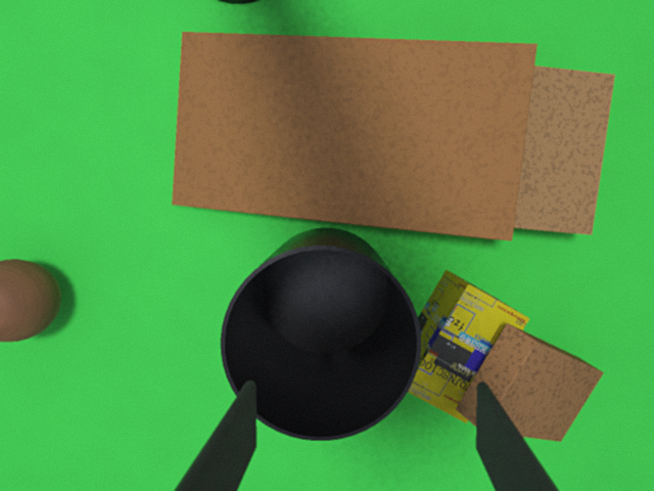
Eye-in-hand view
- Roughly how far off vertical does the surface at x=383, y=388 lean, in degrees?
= 0
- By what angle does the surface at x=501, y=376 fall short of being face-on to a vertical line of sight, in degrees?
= 52
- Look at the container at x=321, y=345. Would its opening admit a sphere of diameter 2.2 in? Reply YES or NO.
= YES.
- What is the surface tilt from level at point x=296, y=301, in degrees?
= 0
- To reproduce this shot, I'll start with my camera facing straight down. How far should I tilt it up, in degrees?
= 6
